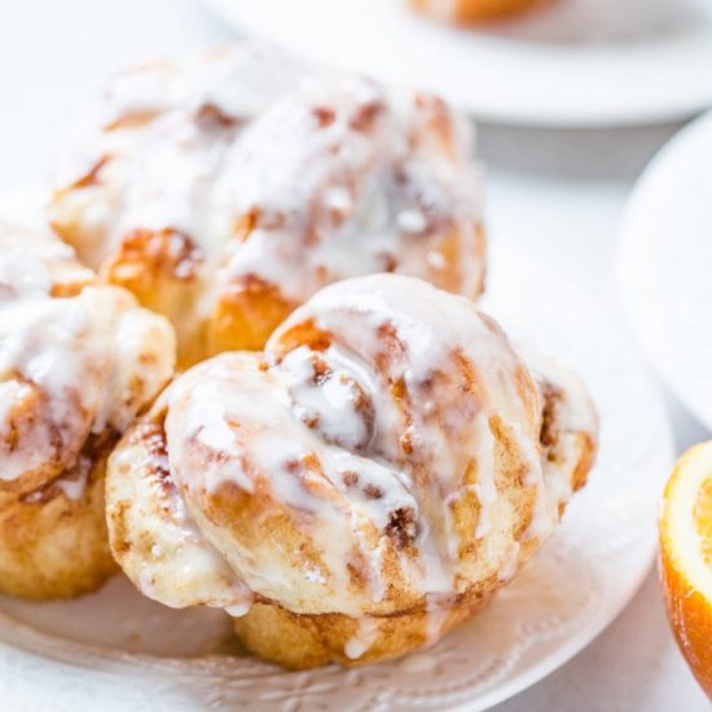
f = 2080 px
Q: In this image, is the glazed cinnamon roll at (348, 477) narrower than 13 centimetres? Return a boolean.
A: true
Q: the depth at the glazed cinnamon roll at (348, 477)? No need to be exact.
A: ~36 centimetres
